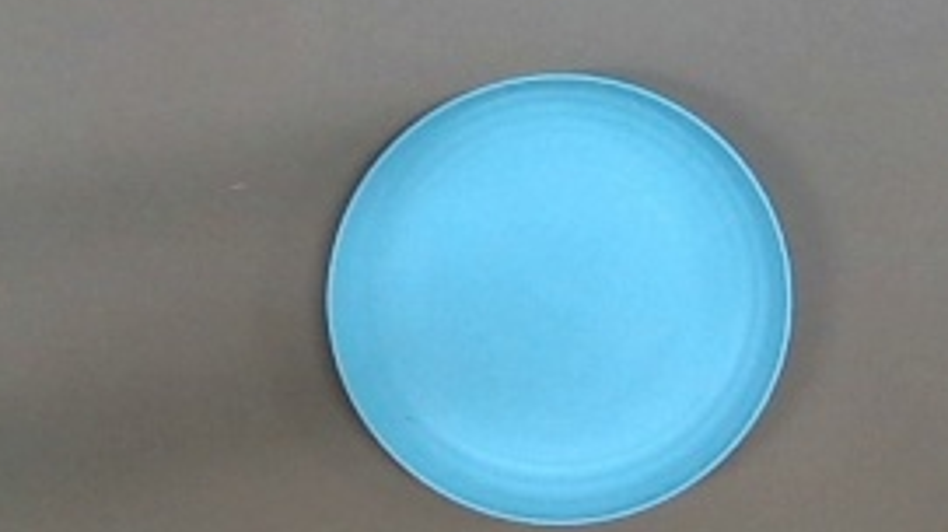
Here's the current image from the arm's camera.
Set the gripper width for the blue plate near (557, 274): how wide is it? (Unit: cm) 19.9 cm.
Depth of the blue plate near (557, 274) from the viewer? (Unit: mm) 597 mm.
